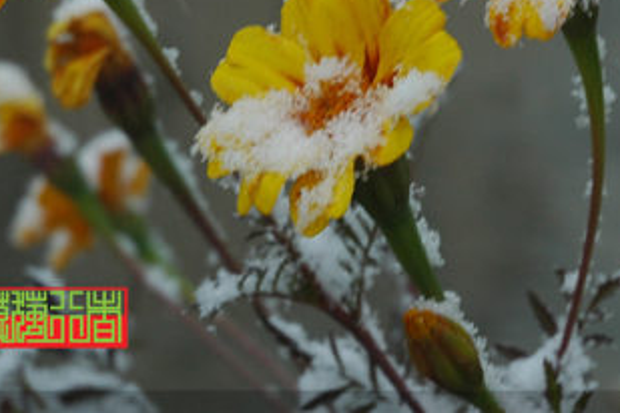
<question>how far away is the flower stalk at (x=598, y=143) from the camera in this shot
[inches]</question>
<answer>9.1</answer>
